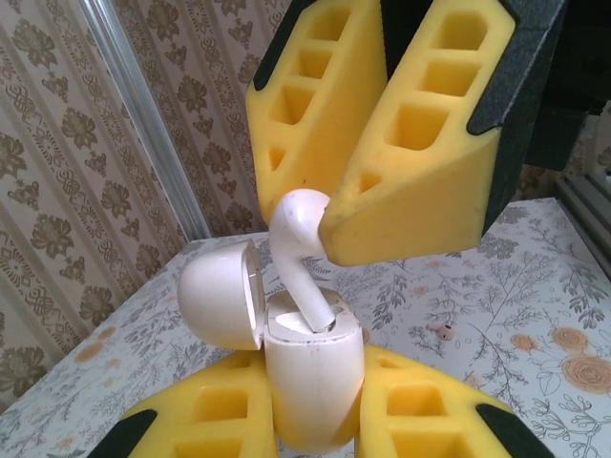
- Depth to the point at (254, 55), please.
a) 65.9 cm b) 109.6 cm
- a
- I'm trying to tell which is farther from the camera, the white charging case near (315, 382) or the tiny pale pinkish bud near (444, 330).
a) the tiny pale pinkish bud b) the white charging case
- a
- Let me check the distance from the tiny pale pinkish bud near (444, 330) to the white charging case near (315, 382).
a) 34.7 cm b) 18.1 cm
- a
